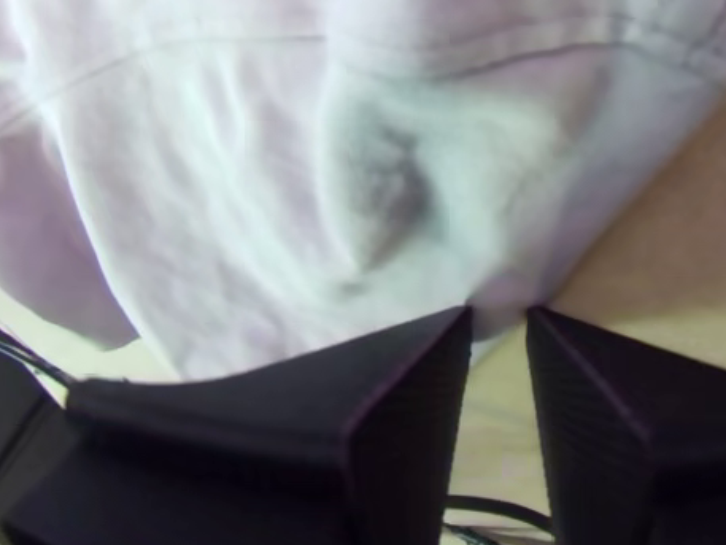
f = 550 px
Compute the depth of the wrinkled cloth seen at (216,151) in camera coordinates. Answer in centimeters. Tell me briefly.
The wrinkled cloth seen at (216,151) is at a depth of 10.9 cm.
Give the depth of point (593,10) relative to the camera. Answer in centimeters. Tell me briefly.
In this image, the depth of point (593,10) is roughly 5.6 cm.
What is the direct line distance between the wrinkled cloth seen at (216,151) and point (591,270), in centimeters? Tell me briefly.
The real-world distance between the wrinkled cloth seen at (216,151) and point (591,270) is approximately 7.8 cm.
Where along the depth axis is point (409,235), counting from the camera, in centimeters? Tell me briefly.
Point (409,235) is at a depth of 9.8 cm.
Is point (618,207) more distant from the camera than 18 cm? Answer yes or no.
no
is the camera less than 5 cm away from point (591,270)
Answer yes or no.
no
